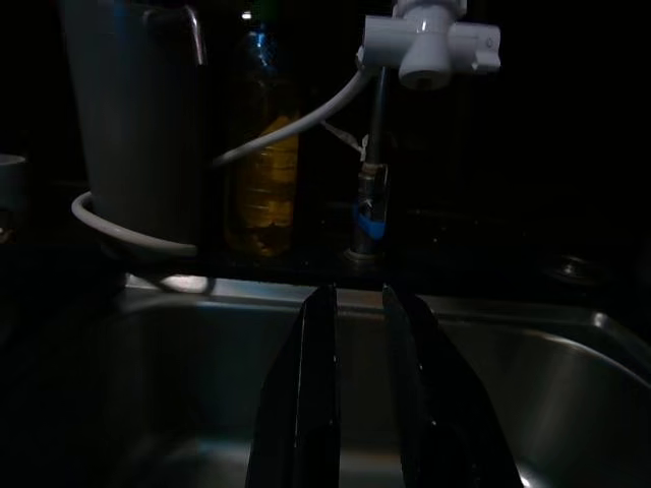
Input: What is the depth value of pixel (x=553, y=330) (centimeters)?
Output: I'd estimate 42 cm.
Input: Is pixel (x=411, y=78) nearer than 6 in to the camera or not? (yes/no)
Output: No
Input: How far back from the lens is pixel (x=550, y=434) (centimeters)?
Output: Around 41 cm.
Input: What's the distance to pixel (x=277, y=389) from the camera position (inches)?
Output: About 3 in.
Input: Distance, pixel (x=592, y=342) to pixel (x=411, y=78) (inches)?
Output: 13 in or so.
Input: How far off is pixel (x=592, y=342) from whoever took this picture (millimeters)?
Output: It's 404 mm away.
